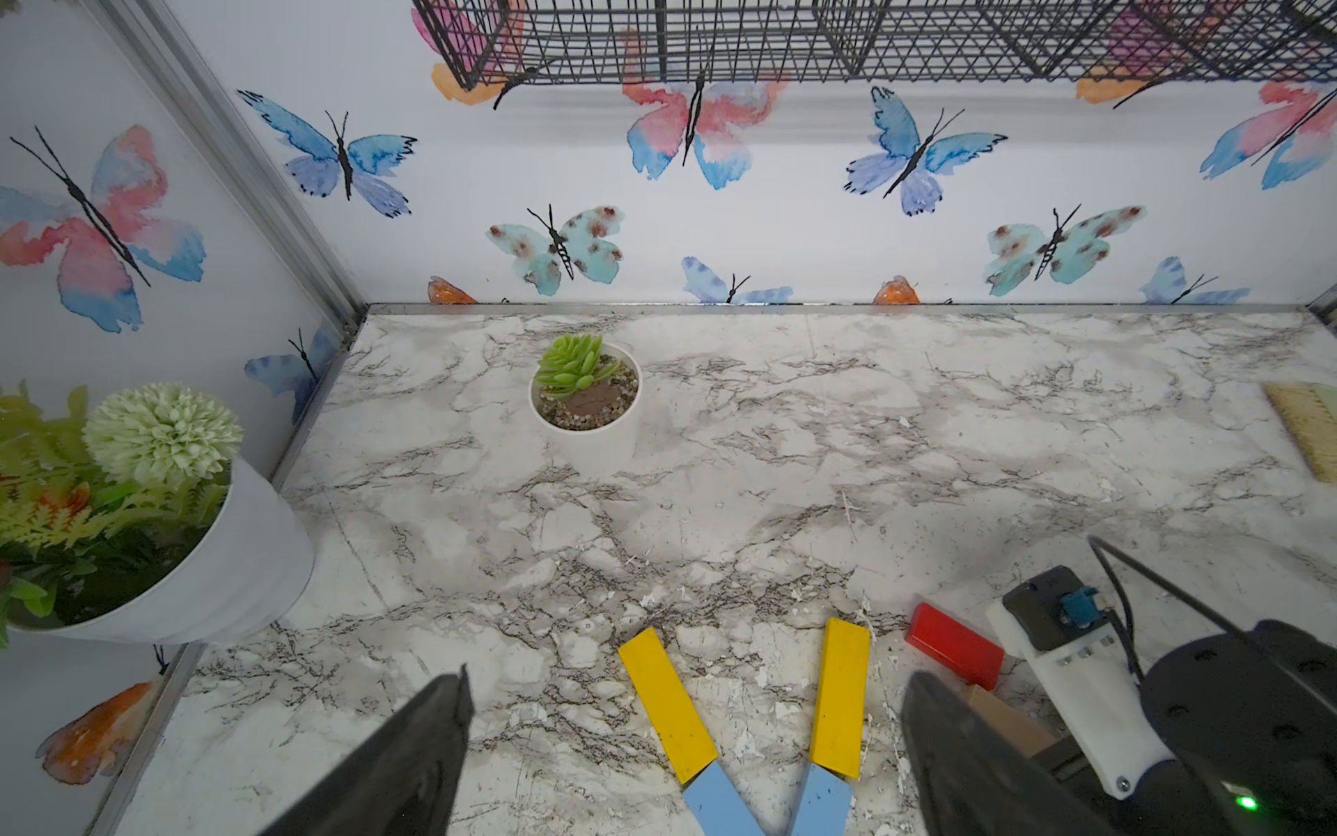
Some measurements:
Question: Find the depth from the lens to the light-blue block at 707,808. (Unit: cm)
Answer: Approximately 29.5 centimetres

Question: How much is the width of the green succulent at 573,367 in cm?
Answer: Approximately 5.5 centimetres

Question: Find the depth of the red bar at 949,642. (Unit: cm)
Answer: Approximately 34.4 centimetres

